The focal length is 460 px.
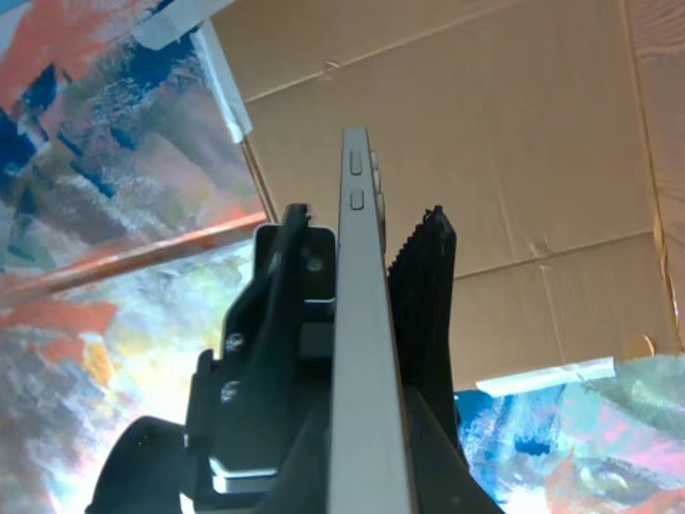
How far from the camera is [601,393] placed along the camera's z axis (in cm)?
80.7

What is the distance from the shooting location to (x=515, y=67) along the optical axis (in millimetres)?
658

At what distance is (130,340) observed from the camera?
35.00 inches

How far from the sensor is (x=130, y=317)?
87.5cm

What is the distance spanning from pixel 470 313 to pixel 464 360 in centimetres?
9.4

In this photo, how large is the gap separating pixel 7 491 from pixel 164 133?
0.936 meters

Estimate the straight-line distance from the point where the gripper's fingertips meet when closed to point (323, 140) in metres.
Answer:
0.675

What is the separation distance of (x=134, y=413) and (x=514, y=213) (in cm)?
81.7

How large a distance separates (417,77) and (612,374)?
60.4 centimetres

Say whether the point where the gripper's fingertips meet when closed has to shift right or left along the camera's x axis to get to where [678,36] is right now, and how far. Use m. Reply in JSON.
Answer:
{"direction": "right", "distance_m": 0.373}

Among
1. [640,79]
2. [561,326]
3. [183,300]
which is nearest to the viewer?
[640,79]

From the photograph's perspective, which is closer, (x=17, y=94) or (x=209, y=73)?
(x=209, y=73)

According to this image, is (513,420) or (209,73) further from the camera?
(513,420)

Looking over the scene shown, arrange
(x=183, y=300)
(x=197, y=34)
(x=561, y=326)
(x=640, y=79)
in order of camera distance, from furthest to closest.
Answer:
(x=183, y=300), (x=561, y=326), (x=197, y=34), (x=640, y=79)

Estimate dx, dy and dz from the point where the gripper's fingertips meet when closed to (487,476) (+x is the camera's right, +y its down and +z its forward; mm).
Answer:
(286, 402, 817)

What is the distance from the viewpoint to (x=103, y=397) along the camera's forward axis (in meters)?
0.941

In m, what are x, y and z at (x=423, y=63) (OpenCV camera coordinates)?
(0.120, -0.285, 0.678)

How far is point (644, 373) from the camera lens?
779mm

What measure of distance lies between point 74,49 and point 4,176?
27.4 cm

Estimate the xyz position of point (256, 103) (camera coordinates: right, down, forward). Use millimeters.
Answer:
(-135, -241, 731)

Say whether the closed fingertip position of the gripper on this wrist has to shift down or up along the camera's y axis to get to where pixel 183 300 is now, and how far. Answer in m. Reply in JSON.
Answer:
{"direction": "down", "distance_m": 0.044}

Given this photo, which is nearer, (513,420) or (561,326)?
(561,326)

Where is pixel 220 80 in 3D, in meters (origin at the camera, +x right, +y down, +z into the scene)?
(-0.189, -0.274, 0.723)

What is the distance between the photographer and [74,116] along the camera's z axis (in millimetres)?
785

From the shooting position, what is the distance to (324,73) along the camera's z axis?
702 mm

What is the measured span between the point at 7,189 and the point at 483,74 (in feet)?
2.768

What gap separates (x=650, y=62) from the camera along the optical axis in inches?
22.99
